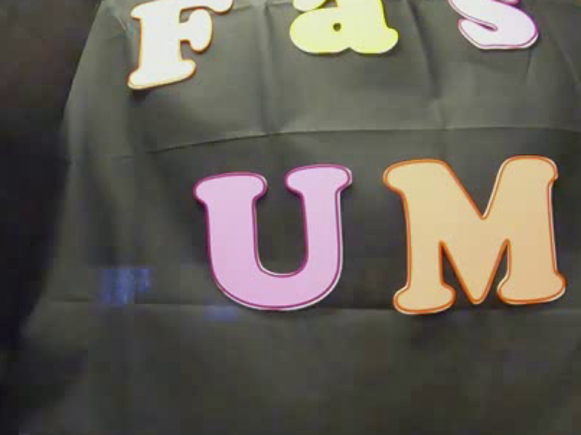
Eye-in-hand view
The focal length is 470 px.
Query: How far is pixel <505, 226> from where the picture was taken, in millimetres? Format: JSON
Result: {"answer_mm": 771}
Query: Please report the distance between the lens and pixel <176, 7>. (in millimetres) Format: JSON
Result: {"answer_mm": 1053}
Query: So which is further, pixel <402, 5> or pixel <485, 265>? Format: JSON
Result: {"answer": "pixel <402, 5>"}
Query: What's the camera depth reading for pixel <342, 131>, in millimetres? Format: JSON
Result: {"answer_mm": 881}
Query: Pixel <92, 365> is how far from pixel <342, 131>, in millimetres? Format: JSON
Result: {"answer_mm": 739}
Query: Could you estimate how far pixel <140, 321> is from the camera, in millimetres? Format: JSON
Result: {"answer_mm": 858}
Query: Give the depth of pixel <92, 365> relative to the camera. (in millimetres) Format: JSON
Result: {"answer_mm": 830}
